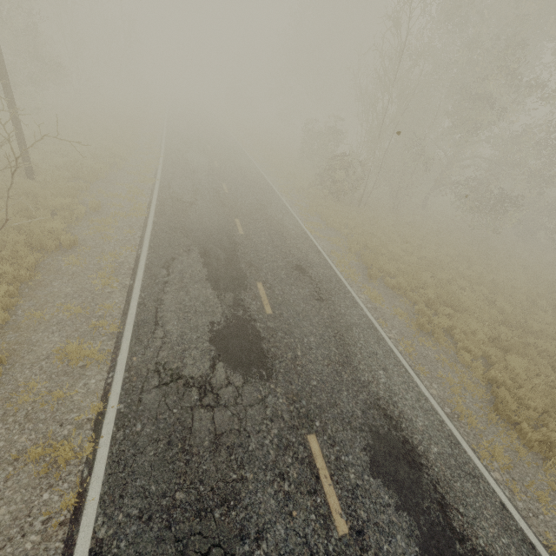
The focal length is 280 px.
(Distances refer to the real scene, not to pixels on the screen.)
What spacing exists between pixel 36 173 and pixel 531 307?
928 inches

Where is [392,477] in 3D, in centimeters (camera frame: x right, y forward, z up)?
(214, 521, -373)

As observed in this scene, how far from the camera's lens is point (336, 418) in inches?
233

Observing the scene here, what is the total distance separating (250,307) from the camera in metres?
8.16

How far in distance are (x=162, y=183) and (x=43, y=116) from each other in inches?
540

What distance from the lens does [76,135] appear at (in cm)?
1819

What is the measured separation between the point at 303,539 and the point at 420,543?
196 centimetres

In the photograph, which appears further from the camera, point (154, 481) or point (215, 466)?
point (215, 466)

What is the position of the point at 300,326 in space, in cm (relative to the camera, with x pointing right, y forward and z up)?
(64, 802, -139)

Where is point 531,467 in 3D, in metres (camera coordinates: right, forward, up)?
(5.79, 6.36, -4.34)

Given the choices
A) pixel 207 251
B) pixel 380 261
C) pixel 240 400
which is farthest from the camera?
pixel 380 261

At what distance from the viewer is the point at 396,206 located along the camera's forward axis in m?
21.4

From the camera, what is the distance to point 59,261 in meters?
8.30

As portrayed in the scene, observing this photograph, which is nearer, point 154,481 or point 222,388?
point 154,481

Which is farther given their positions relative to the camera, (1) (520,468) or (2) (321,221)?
(2) (321,221)

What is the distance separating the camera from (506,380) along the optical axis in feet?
26.7

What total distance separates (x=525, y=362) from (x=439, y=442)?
5162 mm

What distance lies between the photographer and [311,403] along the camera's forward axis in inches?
239

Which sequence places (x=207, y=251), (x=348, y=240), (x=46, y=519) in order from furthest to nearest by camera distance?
(x=348, y=240)
(x=207, y=251)
(x=46, y=519)

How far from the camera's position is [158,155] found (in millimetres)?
18719

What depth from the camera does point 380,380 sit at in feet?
23.4

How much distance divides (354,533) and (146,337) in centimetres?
551

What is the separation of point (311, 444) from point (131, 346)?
14.5 feet
